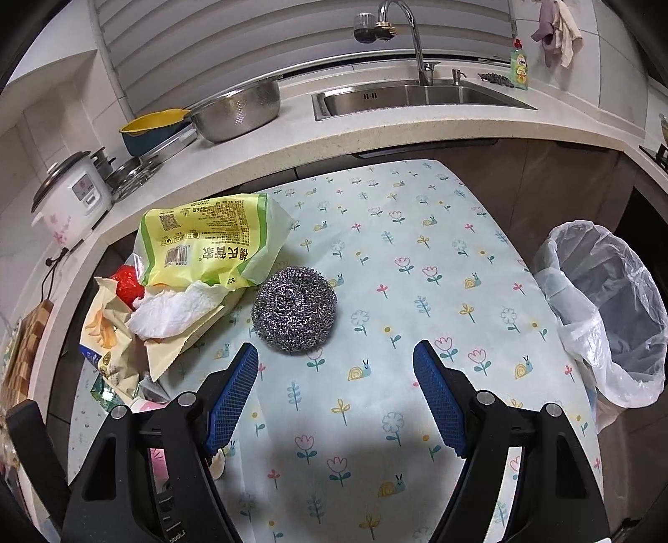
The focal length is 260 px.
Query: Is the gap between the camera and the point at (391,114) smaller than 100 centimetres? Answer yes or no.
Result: Yes
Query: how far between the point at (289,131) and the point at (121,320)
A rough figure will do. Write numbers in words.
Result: Forty-four centimetres
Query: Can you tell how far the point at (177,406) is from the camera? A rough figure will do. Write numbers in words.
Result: Seven centimetres
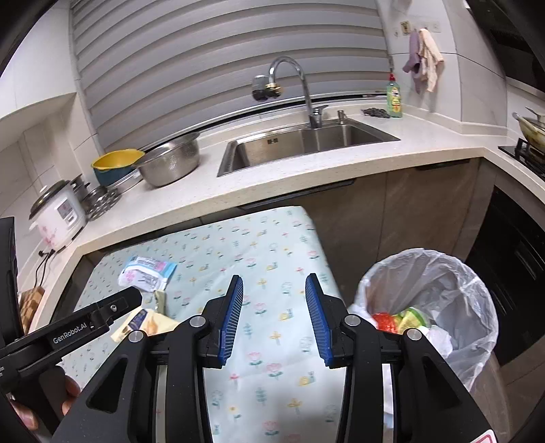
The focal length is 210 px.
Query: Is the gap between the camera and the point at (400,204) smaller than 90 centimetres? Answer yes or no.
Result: Yes
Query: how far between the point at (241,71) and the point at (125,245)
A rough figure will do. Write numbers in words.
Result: Eighty-seven centimetres
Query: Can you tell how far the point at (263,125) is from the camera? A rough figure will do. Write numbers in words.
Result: Ninety centimetres
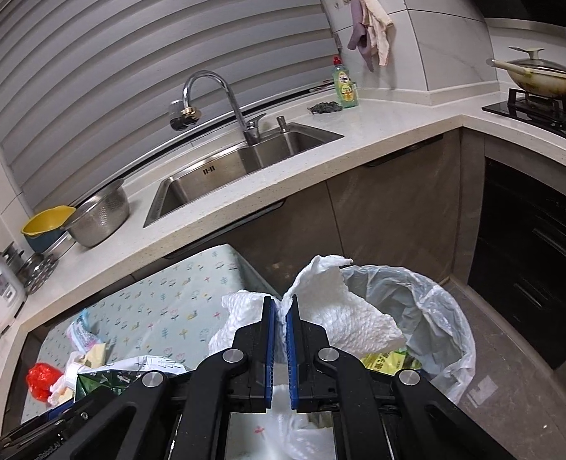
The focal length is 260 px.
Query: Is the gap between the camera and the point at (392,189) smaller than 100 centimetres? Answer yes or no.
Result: Yes
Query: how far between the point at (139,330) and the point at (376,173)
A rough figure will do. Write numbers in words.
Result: Sixty-three centimetres
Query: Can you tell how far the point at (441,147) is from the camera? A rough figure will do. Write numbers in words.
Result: Sixty-four centimetres
